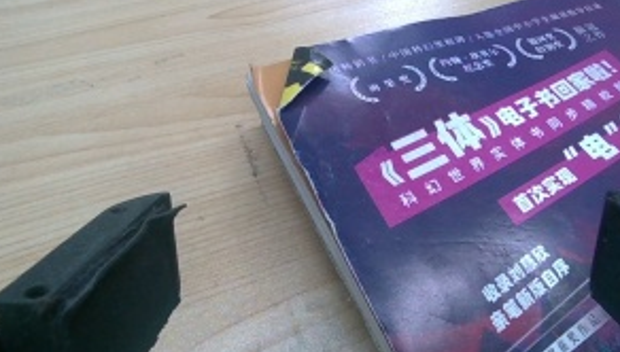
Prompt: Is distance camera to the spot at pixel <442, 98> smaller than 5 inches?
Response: nope

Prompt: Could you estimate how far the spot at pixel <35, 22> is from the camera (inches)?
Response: roughly 9.5 inches

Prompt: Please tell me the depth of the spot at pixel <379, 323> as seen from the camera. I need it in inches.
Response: roughly 4.4 inches

